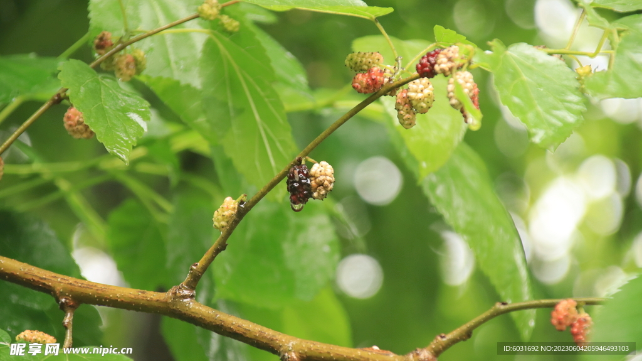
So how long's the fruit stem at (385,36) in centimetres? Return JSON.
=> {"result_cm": 2.0}
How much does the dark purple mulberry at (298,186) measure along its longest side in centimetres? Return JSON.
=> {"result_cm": 1.8}
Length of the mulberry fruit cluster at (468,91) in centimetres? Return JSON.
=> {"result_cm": 1.9}
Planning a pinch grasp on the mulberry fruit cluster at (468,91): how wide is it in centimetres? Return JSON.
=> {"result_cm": 1.1}
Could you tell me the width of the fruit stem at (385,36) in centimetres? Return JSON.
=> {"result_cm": 0.2}
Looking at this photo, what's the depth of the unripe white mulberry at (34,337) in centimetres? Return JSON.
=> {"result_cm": 27.9}
